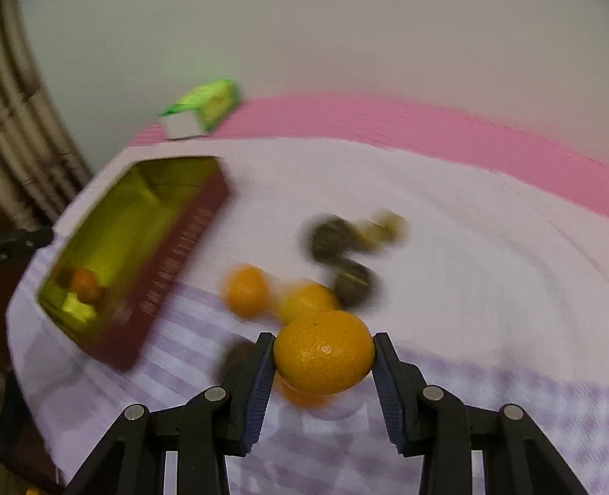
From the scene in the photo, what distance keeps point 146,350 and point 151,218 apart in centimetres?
17.6

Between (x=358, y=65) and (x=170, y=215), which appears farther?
(x=358, y=65)

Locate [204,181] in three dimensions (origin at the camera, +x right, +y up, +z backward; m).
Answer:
(-0.100, 0.067, -0.263)

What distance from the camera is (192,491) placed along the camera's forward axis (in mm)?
39

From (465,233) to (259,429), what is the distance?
0.770ft

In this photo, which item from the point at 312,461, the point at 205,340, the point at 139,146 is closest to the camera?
the point at 312,461

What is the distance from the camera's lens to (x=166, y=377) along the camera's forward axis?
18.9cm

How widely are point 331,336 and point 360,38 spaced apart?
0.442 m

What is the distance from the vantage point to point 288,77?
44.0cm

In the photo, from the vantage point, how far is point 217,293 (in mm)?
230

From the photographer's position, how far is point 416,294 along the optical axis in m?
0.201

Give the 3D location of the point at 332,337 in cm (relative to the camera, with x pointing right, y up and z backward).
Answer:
(1.0, -3.2, -9.7)

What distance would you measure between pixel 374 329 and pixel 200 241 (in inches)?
7.37

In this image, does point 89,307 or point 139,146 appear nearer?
point 89,307

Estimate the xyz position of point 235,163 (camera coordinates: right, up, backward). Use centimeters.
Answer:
(-9.2, 11.2, -35.6)

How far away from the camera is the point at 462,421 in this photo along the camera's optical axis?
2.19 inches

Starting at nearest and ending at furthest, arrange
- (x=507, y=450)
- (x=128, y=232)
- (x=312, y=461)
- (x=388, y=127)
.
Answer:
(x=507, y=450) < (x=312, y=461) < (x=128, y=232) < (x=388, y=127)

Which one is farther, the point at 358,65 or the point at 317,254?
the point at 358,65

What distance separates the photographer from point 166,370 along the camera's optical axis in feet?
0.630

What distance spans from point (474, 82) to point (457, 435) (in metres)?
0.463

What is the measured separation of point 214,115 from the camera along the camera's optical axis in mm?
453

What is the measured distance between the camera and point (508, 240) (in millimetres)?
214

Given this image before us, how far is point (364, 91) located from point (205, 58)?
0.323 meters
